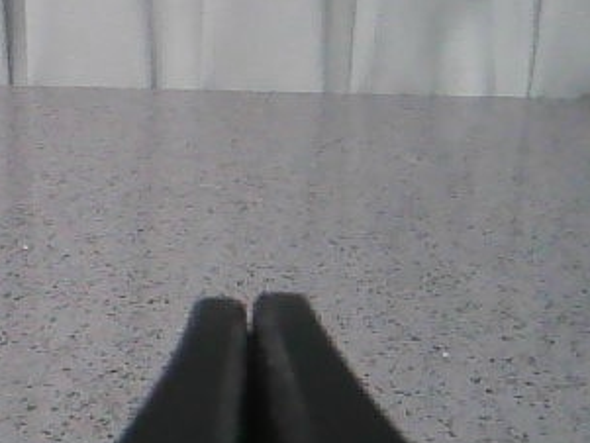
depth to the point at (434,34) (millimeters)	754
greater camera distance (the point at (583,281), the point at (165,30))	point at (165,30)
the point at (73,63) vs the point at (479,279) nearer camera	point at (479,279)
